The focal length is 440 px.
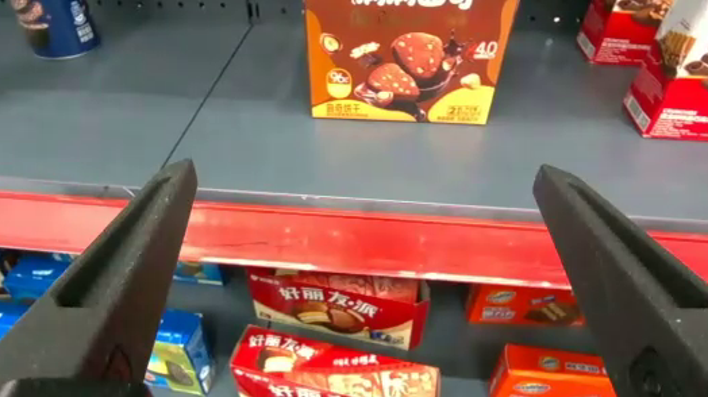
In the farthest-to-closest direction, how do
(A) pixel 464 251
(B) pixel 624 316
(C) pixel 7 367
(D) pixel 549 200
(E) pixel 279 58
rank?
(E) pixel 279 58, (A) pixel 464 251, (D) pixel 549 200, (B) pixel 624 316, (C) pixel 7 367

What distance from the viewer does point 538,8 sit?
0.470 metres

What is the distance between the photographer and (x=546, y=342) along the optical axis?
0.650m

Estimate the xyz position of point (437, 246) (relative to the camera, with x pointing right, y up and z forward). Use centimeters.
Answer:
(5.2, -3.0, 27.9)

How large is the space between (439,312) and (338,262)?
439 mm

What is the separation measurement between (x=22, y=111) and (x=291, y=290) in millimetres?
373

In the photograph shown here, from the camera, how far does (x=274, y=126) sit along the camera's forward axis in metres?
0.337

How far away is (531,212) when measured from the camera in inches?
10.88

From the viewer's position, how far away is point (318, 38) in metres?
0.293

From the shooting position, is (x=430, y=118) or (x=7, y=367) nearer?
(x=7, y=367)

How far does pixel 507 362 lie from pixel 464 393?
8.9 centimetres

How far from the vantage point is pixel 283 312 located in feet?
2.103

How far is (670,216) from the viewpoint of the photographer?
27.6cm

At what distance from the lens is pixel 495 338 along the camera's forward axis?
2.148 feet

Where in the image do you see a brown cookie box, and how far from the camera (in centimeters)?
(414, 27), 28.5 centimeters

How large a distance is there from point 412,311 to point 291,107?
340 millimetres

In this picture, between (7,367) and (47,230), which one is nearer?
(7,367)

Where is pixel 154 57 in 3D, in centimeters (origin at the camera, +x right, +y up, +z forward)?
(-19.3, 13.7, 42.0)
